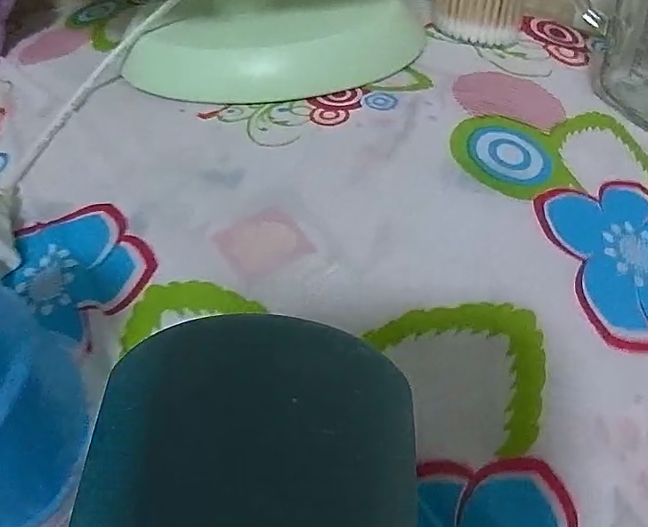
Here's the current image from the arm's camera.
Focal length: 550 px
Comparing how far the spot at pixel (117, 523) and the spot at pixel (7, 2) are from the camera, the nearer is the spot at pixel (117, 523).
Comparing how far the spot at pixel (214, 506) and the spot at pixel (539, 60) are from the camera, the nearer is the spot at pixel (214, 506).
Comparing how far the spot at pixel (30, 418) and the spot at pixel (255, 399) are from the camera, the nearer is the spot at pixel (255, 399).
